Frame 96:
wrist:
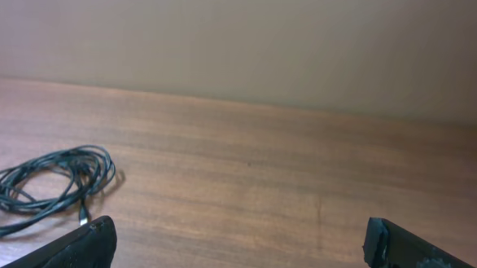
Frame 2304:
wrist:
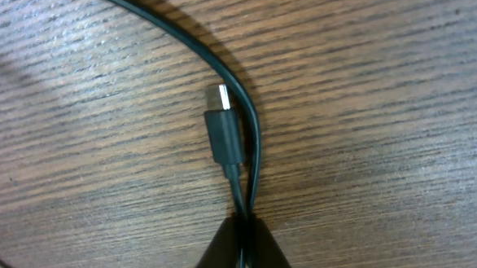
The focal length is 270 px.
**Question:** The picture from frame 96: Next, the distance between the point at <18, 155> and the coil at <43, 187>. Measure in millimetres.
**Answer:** 104

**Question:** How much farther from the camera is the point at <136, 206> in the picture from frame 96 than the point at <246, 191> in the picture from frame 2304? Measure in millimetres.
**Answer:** 239

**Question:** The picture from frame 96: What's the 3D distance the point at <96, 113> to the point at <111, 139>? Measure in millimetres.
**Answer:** 116

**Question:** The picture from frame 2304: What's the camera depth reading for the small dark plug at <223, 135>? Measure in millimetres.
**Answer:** 79

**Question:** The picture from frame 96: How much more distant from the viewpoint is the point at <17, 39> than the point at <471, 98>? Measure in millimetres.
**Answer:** 91

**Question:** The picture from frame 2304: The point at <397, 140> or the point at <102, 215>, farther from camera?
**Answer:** point at <102, 215>

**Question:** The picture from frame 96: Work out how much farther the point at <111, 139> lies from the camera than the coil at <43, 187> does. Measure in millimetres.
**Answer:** 110

